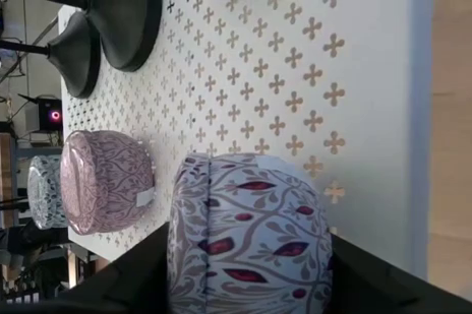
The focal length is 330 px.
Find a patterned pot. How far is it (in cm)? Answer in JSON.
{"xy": [250, 238], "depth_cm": 7.4}
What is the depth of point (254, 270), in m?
0.072
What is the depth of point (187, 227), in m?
0.075
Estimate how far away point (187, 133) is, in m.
0.171
